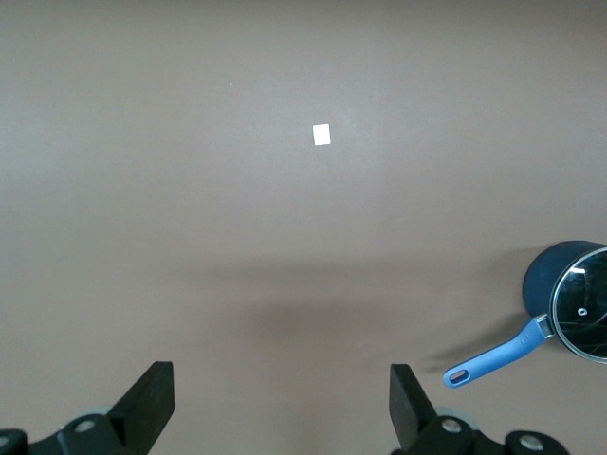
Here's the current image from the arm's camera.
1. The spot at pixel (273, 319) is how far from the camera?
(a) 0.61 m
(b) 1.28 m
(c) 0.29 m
a
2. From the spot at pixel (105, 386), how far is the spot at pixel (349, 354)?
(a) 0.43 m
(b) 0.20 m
a
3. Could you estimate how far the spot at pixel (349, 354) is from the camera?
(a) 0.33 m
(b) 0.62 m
b
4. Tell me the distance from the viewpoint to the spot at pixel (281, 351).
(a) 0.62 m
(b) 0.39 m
a
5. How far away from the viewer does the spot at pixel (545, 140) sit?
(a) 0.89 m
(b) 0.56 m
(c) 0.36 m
b
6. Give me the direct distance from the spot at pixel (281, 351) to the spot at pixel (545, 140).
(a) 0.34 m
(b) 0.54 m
b
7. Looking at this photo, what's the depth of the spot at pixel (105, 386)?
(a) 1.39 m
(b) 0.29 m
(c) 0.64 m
c
